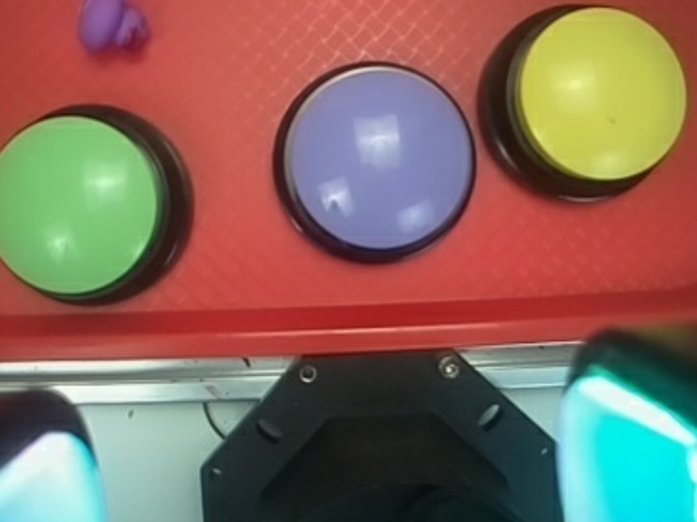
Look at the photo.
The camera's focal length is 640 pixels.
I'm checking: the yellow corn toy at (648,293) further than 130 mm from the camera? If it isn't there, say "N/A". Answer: N/A
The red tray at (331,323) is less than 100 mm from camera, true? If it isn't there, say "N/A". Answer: nope
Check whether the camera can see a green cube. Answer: nope
